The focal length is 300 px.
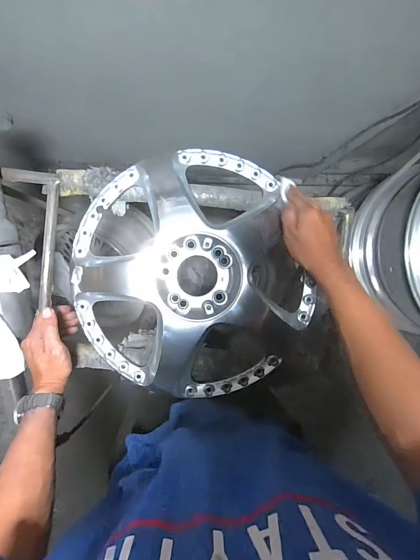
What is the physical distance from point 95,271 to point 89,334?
0.377ft

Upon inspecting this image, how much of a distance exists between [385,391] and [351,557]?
19.7 centimetres

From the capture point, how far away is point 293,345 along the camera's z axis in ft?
2.058

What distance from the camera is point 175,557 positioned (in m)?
0.222

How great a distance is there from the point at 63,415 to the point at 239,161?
770mm

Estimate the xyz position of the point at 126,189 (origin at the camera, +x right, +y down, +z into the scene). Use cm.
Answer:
(-14.8, -16.0, 52.8)

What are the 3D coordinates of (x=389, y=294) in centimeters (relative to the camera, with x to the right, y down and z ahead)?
(46.2, 3.6, 81.0)

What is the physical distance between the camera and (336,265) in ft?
1.433

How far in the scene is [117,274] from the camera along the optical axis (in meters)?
0.560

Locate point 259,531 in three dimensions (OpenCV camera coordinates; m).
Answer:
(0.037, 0.189, 0.233)

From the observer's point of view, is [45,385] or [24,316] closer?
[45,385]

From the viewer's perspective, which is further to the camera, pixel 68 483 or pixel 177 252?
pixel 68 483

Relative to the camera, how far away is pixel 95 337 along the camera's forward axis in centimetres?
52.9

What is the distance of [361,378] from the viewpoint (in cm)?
38.6

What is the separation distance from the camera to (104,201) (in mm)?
523

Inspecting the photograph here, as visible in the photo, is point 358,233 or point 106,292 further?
point 358,233

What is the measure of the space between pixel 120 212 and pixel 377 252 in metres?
0.654

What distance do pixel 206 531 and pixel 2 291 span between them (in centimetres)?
44.2

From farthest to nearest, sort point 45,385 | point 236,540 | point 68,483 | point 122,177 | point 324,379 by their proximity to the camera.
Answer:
point 68,483 > point 324,379 > point 122,177 > point 45,385 > point 236,540

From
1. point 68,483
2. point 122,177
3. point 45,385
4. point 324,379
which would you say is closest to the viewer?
point 45,385

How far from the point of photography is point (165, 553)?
0.226 metres

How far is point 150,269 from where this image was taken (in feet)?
1.844

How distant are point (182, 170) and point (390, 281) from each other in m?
0.591
